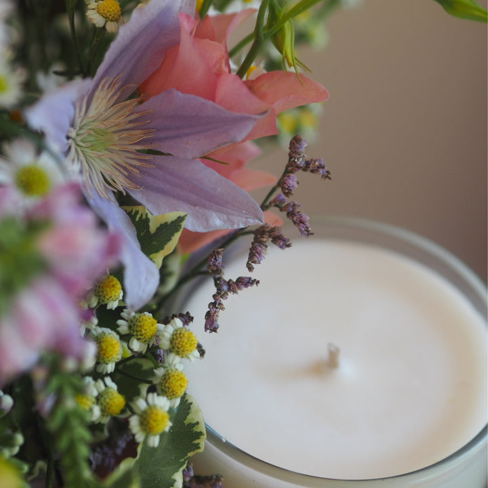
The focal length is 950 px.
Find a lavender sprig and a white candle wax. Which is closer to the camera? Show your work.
Lavender sprig: at (292, 184), depth ≈ 24.4 cm
White candle wax: at (371, 379), depth ≈ 27.8 cm
Comparison: 24.4 < 27.8
Closer: lavender sprig
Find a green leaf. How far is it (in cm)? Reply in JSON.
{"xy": [156, 231], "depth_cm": 23.5}
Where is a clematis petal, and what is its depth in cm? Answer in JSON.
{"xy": [195, 195], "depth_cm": 23.3}
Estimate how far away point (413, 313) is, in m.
0.30
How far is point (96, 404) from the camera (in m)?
0.22
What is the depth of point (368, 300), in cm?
30.8
